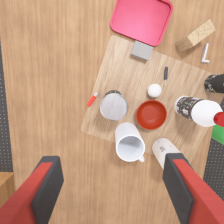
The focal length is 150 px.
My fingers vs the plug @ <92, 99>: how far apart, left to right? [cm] 6.1 cm left
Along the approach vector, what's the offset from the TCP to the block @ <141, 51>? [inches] 14.5 in
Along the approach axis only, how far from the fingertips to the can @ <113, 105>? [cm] 25.1 cm
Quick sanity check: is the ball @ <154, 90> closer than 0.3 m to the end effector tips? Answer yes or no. no
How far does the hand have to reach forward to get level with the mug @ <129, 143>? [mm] 337 mm
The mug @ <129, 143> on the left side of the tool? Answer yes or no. no
